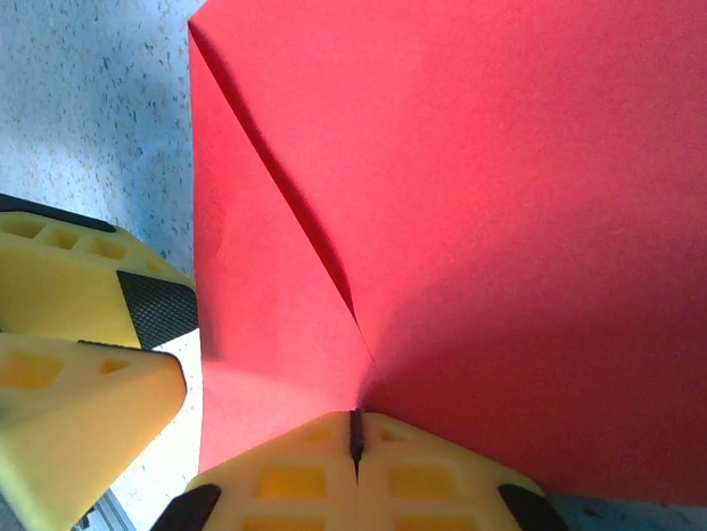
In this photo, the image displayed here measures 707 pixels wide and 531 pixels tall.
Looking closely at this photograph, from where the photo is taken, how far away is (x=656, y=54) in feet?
0.15

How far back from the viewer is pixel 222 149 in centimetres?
10.6

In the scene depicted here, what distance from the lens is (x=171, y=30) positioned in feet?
0.41

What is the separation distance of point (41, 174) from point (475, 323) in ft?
1.00

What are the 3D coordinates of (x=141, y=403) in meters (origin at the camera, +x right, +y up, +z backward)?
(-0.047, -0.030, -0.097)

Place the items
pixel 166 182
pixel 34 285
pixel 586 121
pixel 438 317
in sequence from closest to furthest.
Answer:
pixel 586 121
pixel 438 317
pixel 34 285
pixel 166 182

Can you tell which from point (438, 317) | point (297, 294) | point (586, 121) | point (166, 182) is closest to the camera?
point (586, 121)

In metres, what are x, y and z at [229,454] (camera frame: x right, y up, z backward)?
(-0.037, -0.056, -0.131)

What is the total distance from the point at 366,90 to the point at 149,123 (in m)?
0.10

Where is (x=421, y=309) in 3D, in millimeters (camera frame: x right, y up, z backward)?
(11, -7, -73)

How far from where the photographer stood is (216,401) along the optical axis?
128 millimetres

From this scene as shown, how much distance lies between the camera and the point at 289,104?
0.283ft

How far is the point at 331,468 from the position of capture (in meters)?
0.07

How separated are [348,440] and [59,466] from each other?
2.23 inches

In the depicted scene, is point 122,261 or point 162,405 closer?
point 162,405

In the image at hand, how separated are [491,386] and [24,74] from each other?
0.31 m

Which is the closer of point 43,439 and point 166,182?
point 43,439

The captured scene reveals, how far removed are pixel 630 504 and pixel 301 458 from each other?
47 mm

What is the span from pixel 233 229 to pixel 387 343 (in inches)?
1.99

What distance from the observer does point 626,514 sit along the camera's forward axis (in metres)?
0.06

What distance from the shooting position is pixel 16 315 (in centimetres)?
12.5

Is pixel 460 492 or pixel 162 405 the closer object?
pixel 460 492

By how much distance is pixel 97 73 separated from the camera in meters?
0.17
